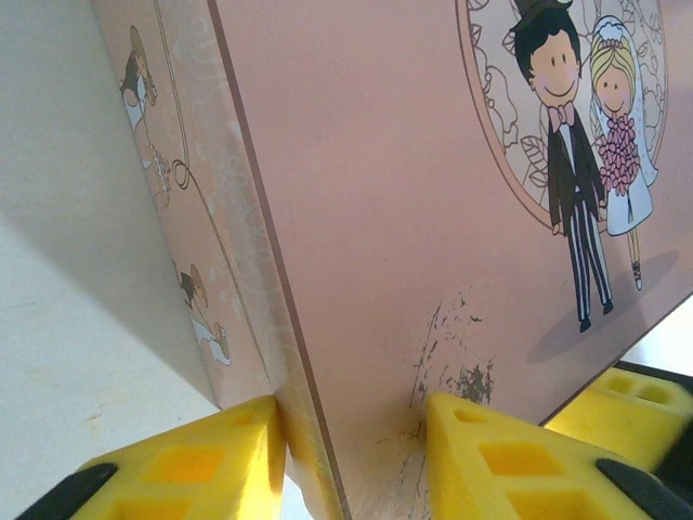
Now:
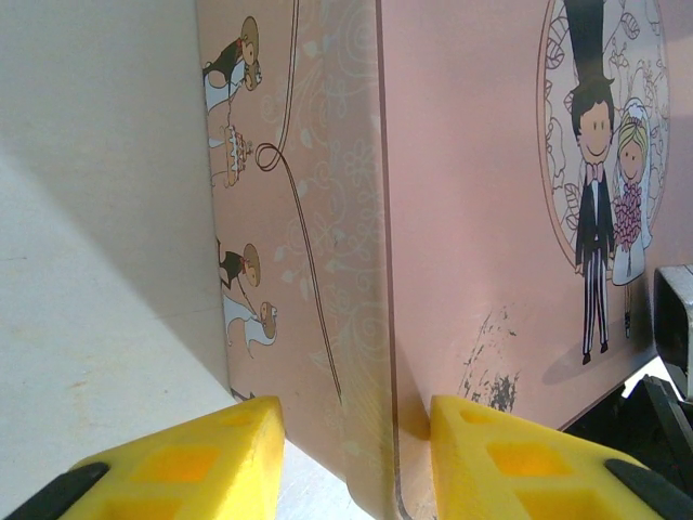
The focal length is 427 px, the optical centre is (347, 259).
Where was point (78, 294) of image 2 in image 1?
[82, 333]
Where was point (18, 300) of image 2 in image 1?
[28, 346]
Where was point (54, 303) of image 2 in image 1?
[61, 345]
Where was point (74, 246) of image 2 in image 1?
[73, 290]
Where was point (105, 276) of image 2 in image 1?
[106, 314]
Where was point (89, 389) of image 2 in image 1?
[102, 421]
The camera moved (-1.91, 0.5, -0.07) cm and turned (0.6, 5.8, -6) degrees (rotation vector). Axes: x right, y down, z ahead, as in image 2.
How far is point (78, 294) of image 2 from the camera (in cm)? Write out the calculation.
Match in image 1: (82, 333)
Lens distortion: small
Corrected for the turn = (82, 333) rotated by (-0.6, -5.8, 6) degrees = (10, 311)
Parallax in x = 10 - 78 = -68 px
Pixels from centre = 10 - 347 = -337 px
Depth = (focal length × move right - pixels from centre × move ahead) / parallax = (427 × (-1.91) - (-337) × (-0.07)) / (-68) = (-815.57 - 23.59) / (-68) = -839.16 / (-68) = 12.3 cm
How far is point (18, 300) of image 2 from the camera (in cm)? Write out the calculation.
Match in image 1: (28, 346)
Lens distortion: small
Corrected for the turn = (28, 346) rotated by (-0.6, -5.8, 6) degrees = (-54, 319)
Parallax in x = -54 - 18 = -72 px
Pixels from centre = -54 - 347 = -401 px
Depth = (focal length × move right - pixels from centre × move ahead) / parallax = (427 × (-1.91) - (-401) × (-0.07)) / (-72) = (-815.57 - 28.07) / (-72) = -843.64 / (-72) = 11.7 cm
